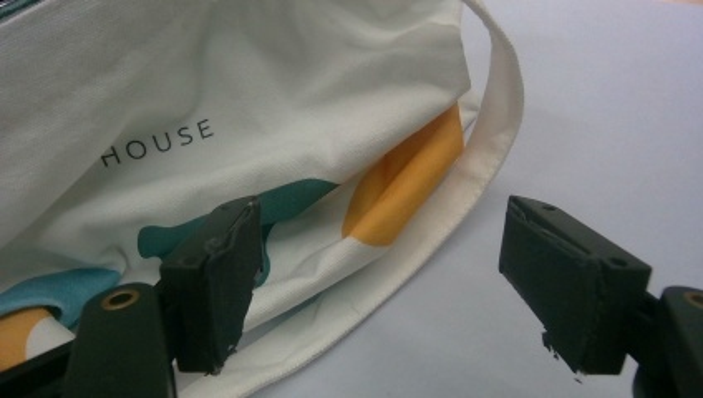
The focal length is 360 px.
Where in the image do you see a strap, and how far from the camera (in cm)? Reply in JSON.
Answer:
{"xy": [488, 141], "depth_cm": 17.8}

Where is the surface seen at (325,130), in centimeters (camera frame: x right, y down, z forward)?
(-1.2, -3.2, 16.8)

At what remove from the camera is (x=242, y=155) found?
169 millimetres

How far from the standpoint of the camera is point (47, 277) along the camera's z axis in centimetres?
16.2

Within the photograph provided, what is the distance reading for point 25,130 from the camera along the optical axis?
0.436 feet

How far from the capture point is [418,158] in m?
0.176

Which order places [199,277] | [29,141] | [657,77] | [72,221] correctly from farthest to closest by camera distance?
[657,77] → [72,221] → [29,141] → [199,277]

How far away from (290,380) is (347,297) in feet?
0.135

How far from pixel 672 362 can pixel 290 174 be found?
5.36 inches

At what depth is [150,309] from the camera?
62 mm

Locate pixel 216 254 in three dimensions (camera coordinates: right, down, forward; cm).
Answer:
(-2.7, 1.1, 7.1)

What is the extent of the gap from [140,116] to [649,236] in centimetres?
24.0

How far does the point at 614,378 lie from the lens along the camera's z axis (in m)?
0.120

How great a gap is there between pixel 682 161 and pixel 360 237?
18.5cm

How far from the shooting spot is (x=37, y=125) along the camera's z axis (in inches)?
5.28

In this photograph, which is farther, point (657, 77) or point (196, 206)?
point (657, 77)

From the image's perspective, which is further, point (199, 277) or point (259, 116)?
point (259, 116)

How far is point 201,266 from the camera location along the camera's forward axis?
67mm
